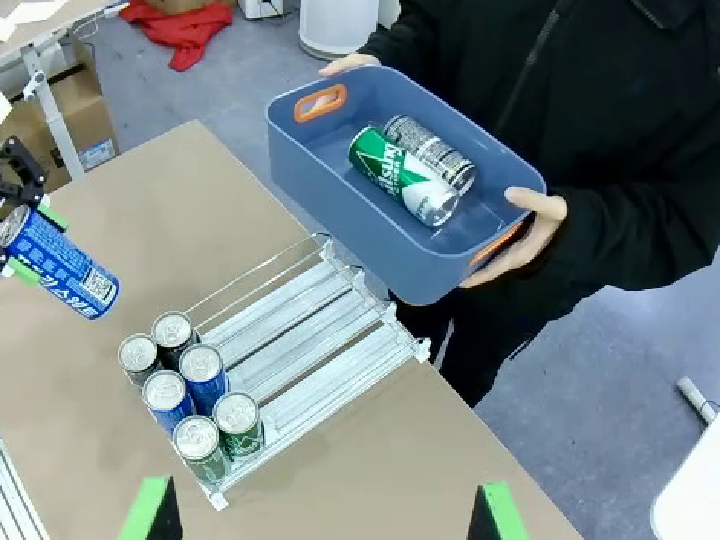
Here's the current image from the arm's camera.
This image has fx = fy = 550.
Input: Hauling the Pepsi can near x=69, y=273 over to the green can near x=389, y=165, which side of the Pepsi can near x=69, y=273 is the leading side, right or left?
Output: Right.
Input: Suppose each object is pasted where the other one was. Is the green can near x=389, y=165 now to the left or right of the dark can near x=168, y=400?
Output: Left.
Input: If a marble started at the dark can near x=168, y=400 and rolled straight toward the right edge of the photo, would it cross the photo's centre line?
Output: Yes.
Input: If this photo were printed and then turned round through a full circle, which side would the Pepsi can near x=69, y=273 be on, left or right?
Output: Left.
